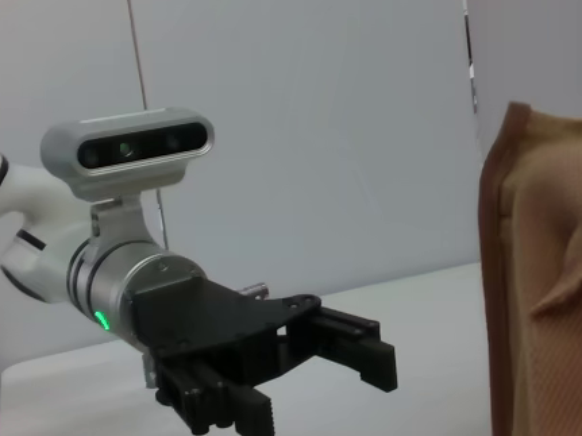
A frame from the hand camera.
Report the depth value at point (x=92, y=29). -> 85.1 cm
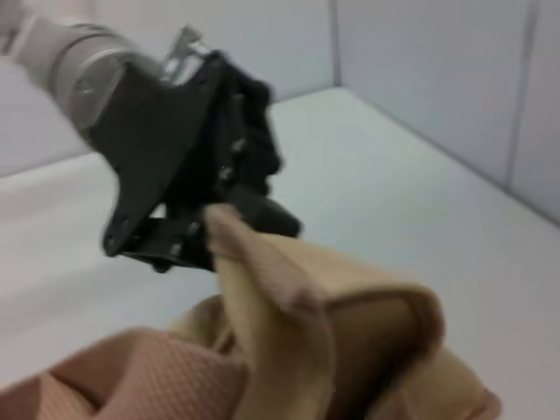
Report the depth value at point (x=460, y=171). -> 68.5 cm
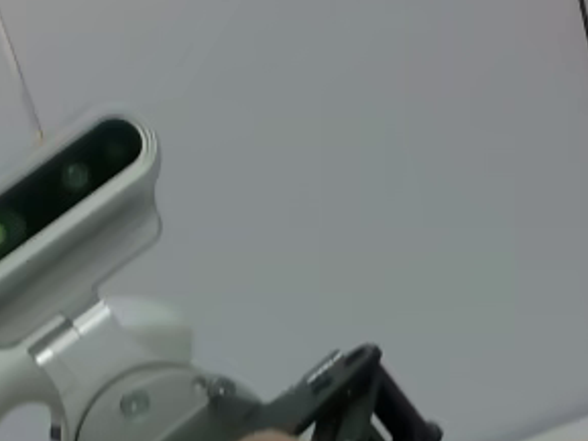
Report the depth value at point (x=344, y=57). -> 87.0 cm
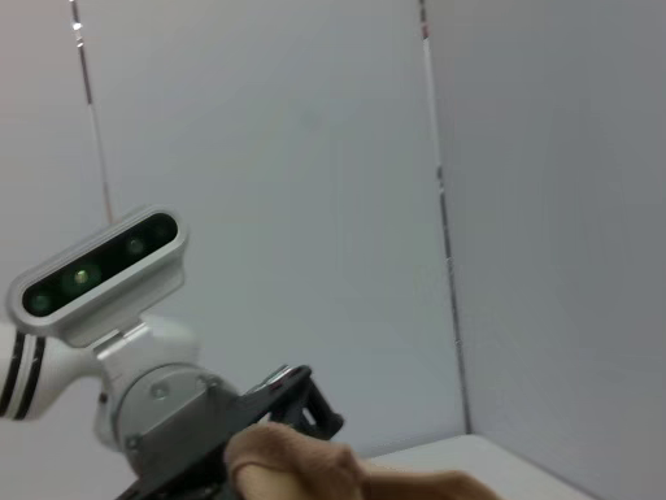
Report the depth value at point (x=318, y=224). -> 92.0 cm
